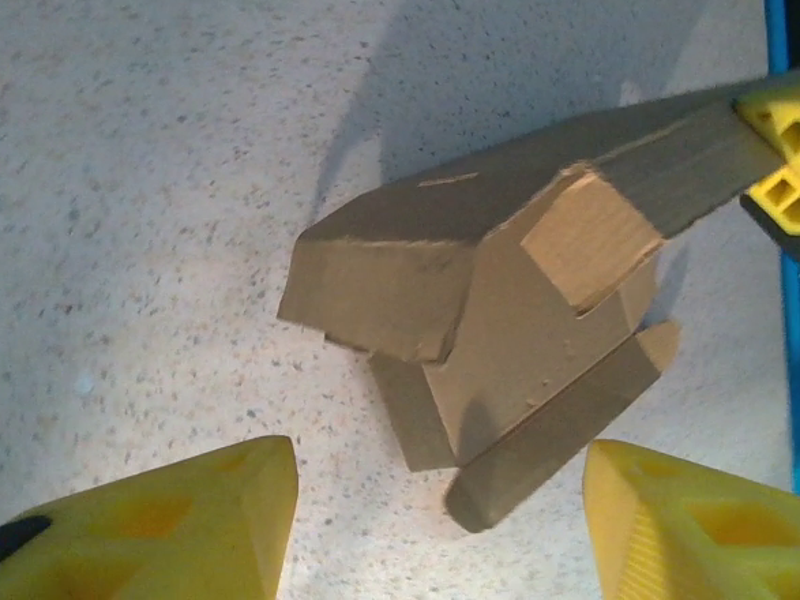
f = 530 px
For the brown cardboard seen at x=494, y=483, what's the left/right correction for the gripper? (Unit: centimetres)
right by 3.4 cm
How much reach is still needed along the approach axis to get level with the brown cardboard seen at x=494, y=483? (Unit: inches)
6.5 in
